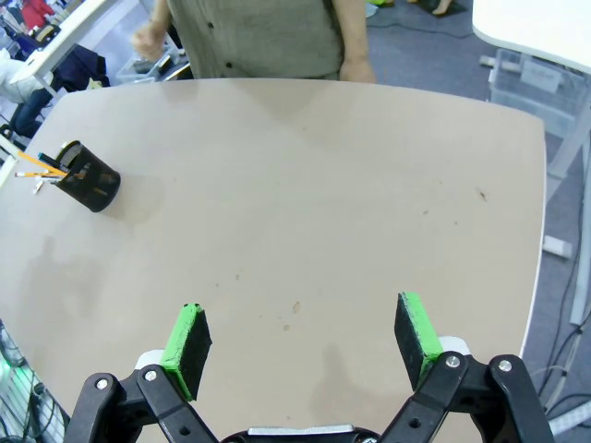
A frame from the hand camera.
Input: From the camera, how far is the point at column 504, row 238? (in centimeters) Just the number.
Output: 29.3
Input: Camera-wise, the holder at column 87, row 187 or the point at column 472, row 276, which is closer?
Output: point at column 472, row 276
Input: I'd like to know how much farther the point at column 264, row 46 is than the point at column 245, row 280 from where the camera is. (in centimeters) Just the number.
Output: 20.1
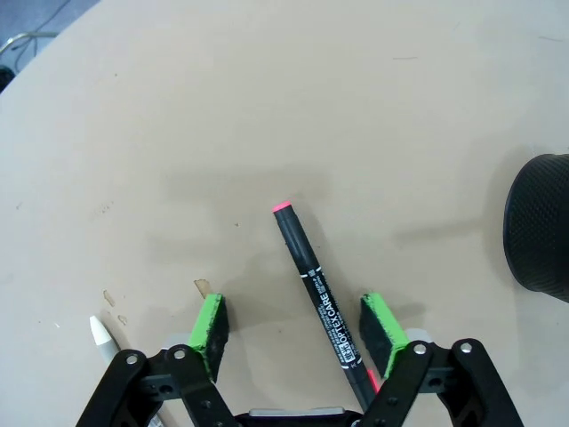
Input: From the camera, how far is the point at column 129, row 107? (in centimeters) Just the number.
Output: 14.8
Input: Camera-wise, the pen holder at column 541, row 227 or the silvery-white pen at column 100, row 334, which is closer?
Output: pen holder
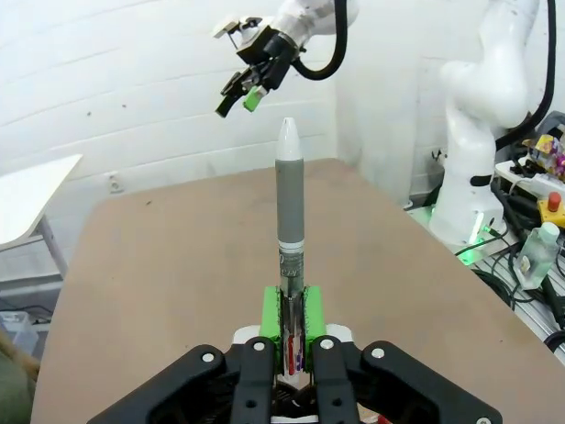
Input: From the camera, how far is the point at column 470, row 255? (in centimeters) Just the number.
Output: 64.0
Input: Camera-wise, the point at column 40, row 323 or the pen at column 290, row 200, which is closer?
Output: pen at column 290, row 200
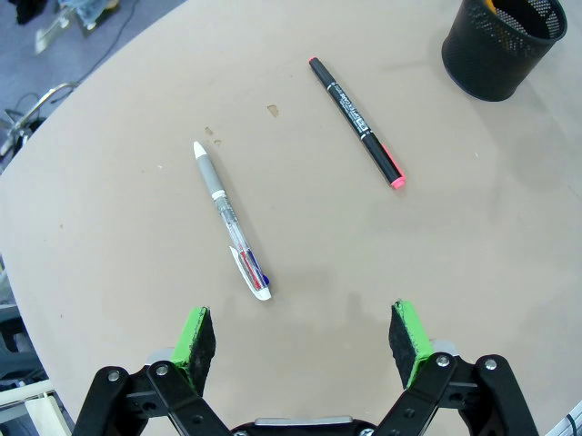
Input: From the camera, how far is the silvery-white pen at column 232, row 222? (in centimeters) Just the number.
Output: 25.3
